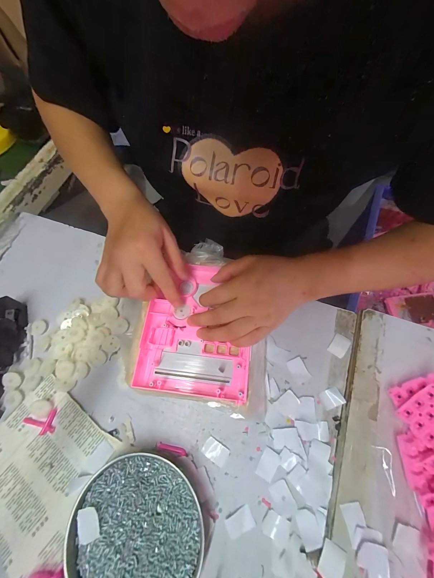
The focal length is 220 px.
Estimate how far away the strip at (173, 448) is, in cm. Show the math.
Edge pixels: (156, 445), (187, 454)
Real span ≈ 3.9 cm
Apparent span = √((187 - 156)² + (454 - 445)²) = 32 px
Distance from the camera = focal length × real span / apparent span = 220 × 3.9 / 32 = 26.8 cm
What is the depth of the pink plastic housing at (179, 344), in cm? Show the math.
Edge pixels: (190, 263), (191, 396)
Real span ≈ 17.1 cm
Apparent span = √((191 - 190)² + (396 - 263)²) = 133 px
Distance from the camera = focal length × real span / apparent span = 220 × 17.1 / 133 = 28.3 cm
